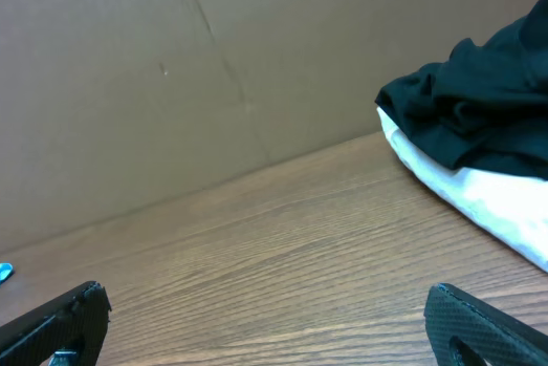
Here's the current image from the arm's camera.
Query: From where this photo was taken, how far away is the black garment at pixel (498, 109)?
Result: 28.3 cm from the camera.
Query: How should I move, left or right, to get my gripper in line with the black garment?
Result: Right, no doubt.
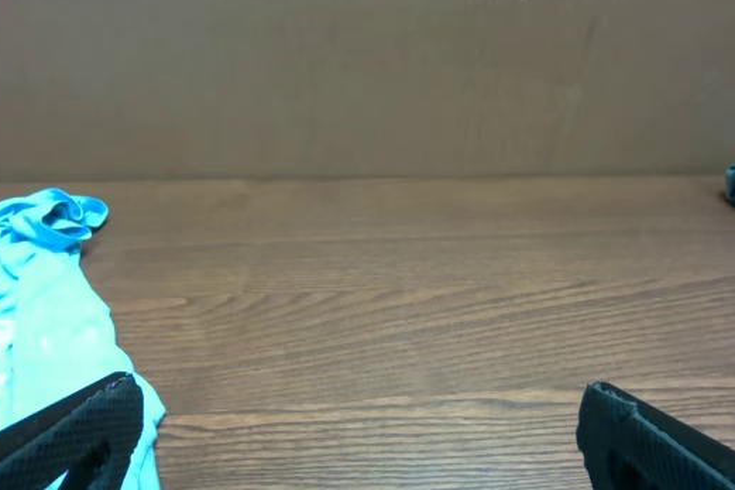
Query: From where this photo was taken, how far away is the fabric at pixel (13, 329)?
Result: 33.6 cm from the camera.
Query: How should I move, left or right, to get my gripper in line with the fabric at pixel (13, 329)?
Result: Left, no doubt.
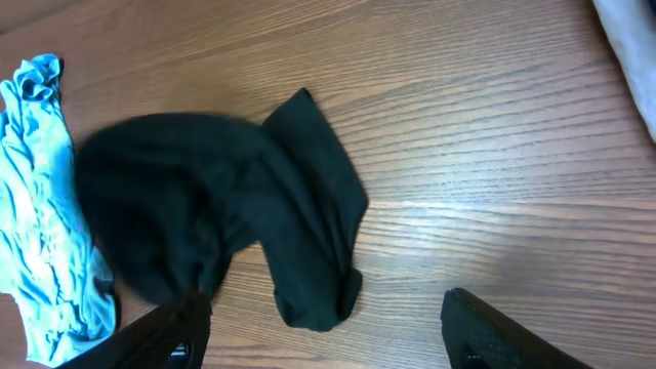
Query: From where this photo was taken, how far away is the black fabric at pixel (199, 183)?
Result: 42.1 cm from the camera.
Query: How should I move, left or right, to get my gripper in line with the black fabric?
Result: Left, no doubt.
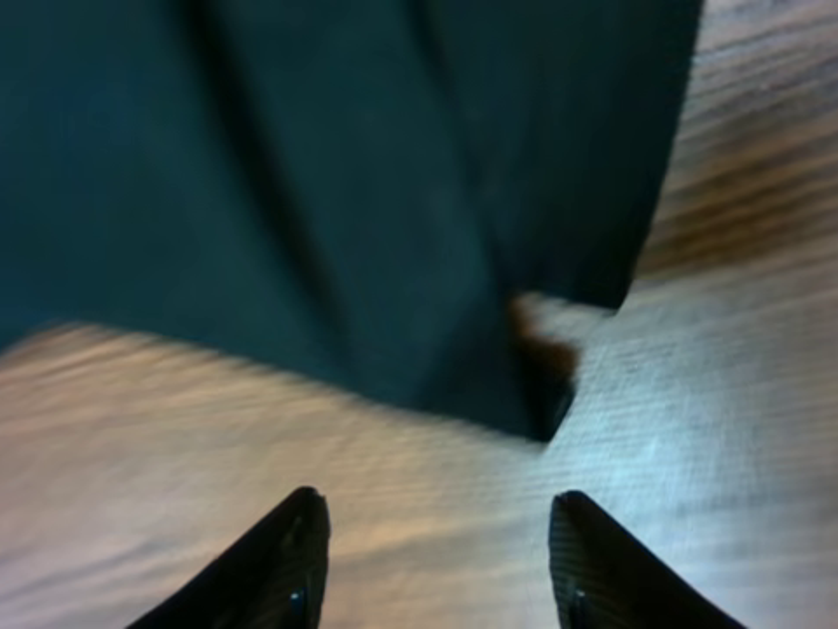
Query: From where this photo was taken, how far away is the dark garment at pixel (276, 180)?
Result: 13.9 cm from the camera.
Query: How should I move, left or right, to get my gripper in line with the dark garment at pixel (276, 180)?
Result: Left, no doubt.
